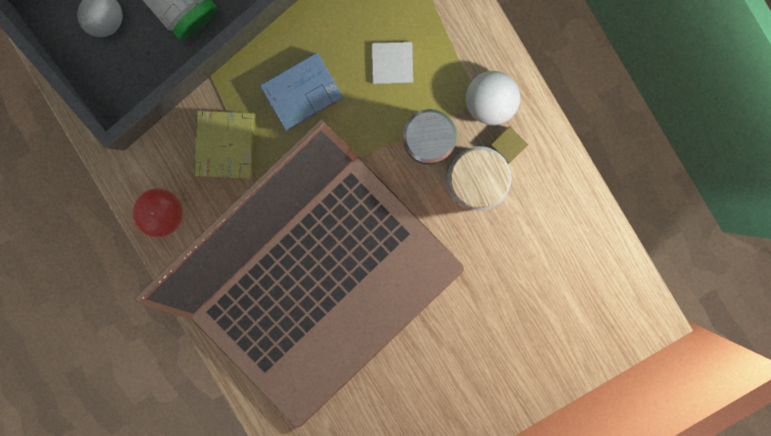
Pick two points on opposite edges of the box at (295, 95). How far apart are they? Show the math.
Physical size ≈ 8.6 cm
Edges: (273, 108), (330, 75)
Size in the image = √((330 - 273)² + (108 - 75)²) = 66 px
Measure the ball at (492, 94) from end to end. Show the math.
Physical size ≈ 6.8 cm
Edges: (492, 71), (492, 124)
Size in the image = 124 - 71 = 53 px
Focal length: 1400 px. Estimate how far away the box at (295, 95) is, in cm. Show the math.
Distance from the camera = focal length · physical size / size in the image = 1400 · 8.6 / 66 = 182.4 cm
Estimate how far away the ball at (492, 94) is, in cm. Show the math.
Distance from the camera = focal length · physical size / size in the image = 1400 · 6.8 / 53 = 179.6 cm
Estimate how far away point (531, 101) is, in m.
1.826
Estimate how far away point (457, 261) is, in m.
1.818
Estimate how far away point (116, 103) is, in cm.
182.9
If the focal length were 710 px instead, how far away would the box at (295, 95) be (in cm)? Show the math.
Distance from the camera = focal length · physical size / size in the image = 710 · 8.6 / 66 = 92.5 cm
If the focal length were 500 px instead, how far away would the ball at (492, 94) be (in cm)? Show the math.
Distance from the camera = focal length · physical size / size in the image = 500 · 6.8 / 53 = 64.2 cm
